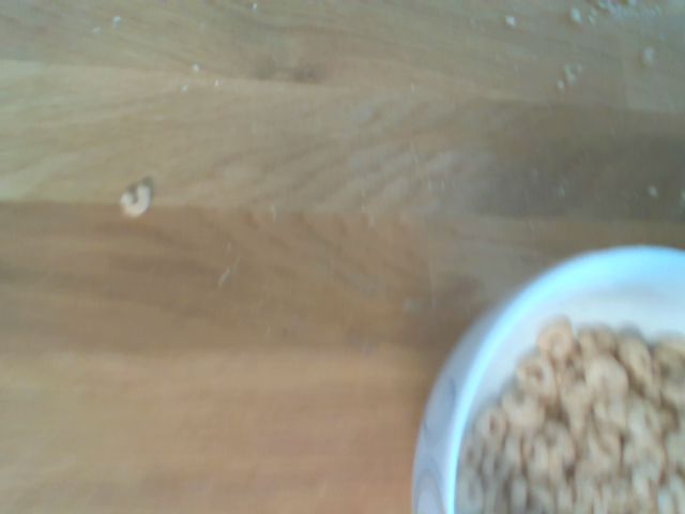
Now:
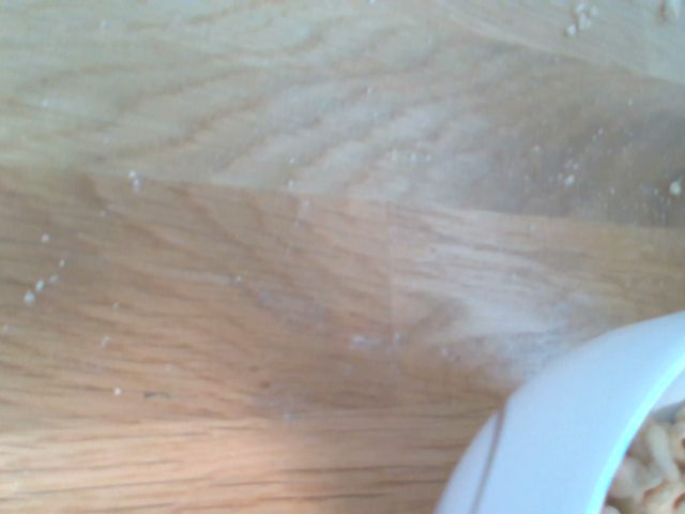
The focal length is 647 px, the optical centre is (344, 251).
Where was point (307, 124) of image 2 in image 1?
[372, 170]
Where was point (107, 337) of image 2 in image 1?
[262, 300]
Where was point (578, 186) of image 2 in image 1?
[569, 196]
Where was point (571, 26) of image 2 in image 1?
[559, 82]
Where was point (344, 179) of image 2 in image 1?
[396, 202]
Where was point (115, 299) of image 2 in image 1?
[265, 279]
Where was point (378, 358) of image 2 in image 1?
[422, 313]
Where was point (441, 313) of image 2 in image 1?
[464, 285]
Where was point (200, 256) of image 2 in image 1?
[310, 254]
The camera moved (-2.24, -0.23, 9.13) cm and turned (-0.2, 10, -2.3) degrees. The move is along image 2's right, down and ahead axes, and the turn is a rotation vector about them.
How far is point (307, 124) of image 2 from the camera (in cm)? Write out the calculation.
Match in image 1: (372, 170)
Lens distortion: small
With the camera's turn undone = (372, 170) rotated by (0.2, -10, 2.3) degrees = (262, 166)
Disparity in x = 262 − 307 = -45 px
Pixels from centre = 262 − 344 = -82 px
Depth = (focal length × move right − pixels from centre × move ahead) ÷ disparity = (647 × (-2.24) − (-82) × 9.13) ÷ (-45) = (-1449.28 − (-748.66)) ÷ (-45) = -700.62 ÷ (-45) = 15.6 cm
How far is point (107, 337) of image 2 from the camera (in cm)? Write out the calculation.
Match in image 1: (262, 300)
Lens distortion: small
With the camera's turn undone = (262, 300) rotated by (0.2, -10, 2.3) degrees = (142, 294)
Disparity in y = 294 − 337 = -43 px
Pixels from centre = 294 − 251 = 43 px
Depth = (focal length × move down − pixels from centre × move ahead) ÷ disparity = (647 × (-0.23) − 43 × 9.13) ÷ (-43) = (-148.81 − 392.59) ÷ (-43) = -541.4 ÷ (-43) = 12.6 cm
